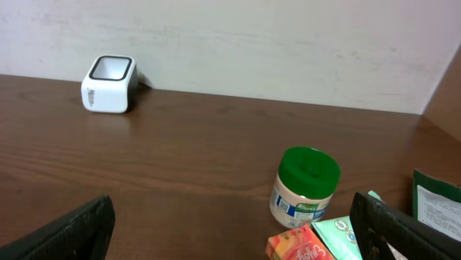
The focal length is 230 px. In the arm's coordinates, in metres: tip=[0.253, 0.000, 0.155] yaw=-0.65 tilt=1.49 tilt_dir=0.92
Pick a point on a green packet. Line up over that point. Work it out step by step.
Green packet: pixel (436, 194)
Going straight down, the gripper lands: below the image
Gap right in the image ≈ 0.311 m
Gap up in the image ≈ 0.185 m
Image right, in the arm's axes = (cos(yaw), sin(yaw)) = (cos(-0.65), sin(-0.65)) = (0.796, -0.605)
Image up, in the arm's axes = (-sin(yaw), cos(yaw)) = (0.605, 0.796)
Move = gap right × image right + gap up × image up = 0.311 × (0.796, -0.605) + 0.185 × (0.605, 0.796) = (0.359, -0.041) m
New position = tip + move = (0.253, 0.000) + (0.359, -0.041) = (0.612, -0.041) m
Length of the move = √(0.359² + (-0.041)²) = 0.361 m
Lined up to begin with (within 0.02 m)? 0.361 ≥ 0.02, so no
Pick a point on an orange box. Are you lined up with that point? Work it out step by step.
Orange box: pixel (297, 245)
Going straight down, the gripper lands: below the image
Gap right in the image ≈ 0.078 m
Gap up in the image ≈ 0.084 m
Image right, in the arm's axes = (cos(yaw), sin(yaw)) = (cos(-0.65), sin(-0.65)) = (0.796, -0.605)
Image up, in the arm's axes = (-sin(yaw), cos(yaw)) = (0.605, 0.796)
Move = gap right × image right + gap up × image up = 0.078 × (0.796, -0.605) + 0.084 × (0.605, 0.796) = (0.113, 0.020) m
New position = tip + move = (0.253, 0.000) + (0.113, 0.020) = (0.366, 0.020) m
Length of the move = √(0.113² + 0.020²) = 0.115 m
Lined up (within 0.02 m)? 0.115 ≥ 0.02, so no
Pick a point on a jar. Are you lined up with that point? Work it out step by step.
Jar: pixel (310, 172)
Going straight down, the gripper lands: below the image
Gap right in the image ≈ 0.094 m
Gap up in the image ≈ 0.134 m
Image right, in the arm's axes = (cos(yaw), sin(yaw)) = (cos(-0.65), sin(-0.65)) = (0.796, -0.605)
Image up, in the arm's axes = (-sin(yaw), cos(yaw)) = (0.605, 0.796)
Move = gap right × image right + gap up × image up = 0.094 × (0.796, -0.605) + 0.134 × (0.605, 0.796) = (0.156, 0.050) m
New position = tip + move = (0.253, 0.000) + (0.156, 0.050) = (0.409, 0.050) m
Length of the move = √(0.156² + 0.050²) = 0.164 m
Lined up (within 0.02 m)? 0.164 ≥ 0.02, so no
